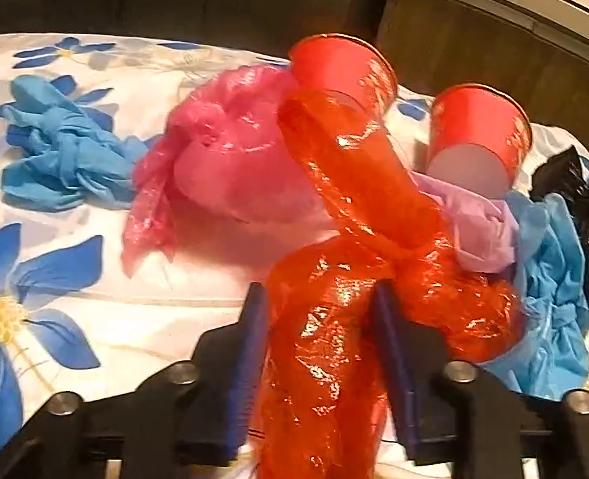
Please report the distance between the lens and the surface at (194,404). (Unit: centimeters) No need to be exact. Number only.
8
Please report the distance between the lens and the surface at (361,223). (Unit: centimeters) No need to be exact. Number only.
12
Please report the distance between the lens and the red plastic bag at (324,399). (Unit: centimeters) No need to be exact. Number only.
11
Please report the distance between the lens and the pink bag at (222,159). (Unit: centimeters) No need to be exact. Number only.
14
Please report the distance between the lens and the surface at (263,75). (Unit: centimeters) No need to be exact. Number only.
16
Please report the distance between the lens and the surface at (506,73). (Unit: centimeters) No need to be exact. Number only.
72
